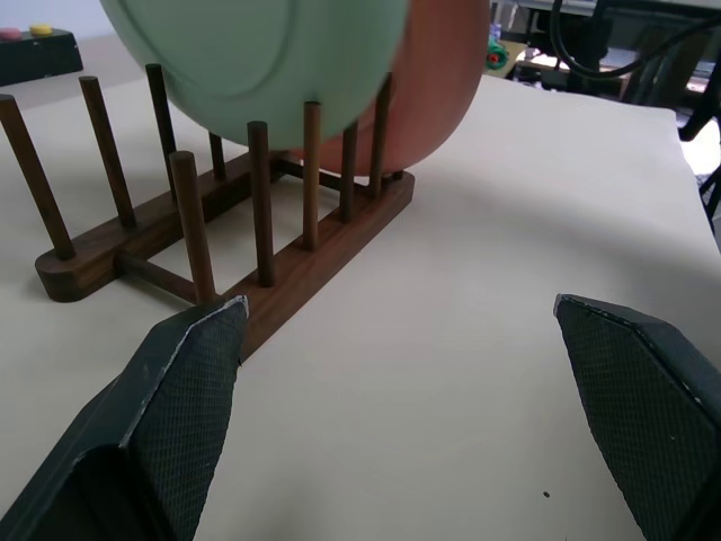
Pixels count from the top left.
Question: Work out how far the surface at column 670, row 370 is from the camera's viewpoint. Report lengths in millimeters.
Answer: 66 mm

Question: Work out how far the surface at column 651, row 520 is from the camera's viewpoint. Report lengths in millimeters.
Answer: 69 mm

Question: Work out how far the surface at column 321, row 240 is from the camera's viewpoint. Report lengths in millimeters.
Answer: 268 mm

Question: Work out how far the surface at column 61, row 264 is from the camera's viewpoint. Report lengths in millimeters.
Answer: 231 mm

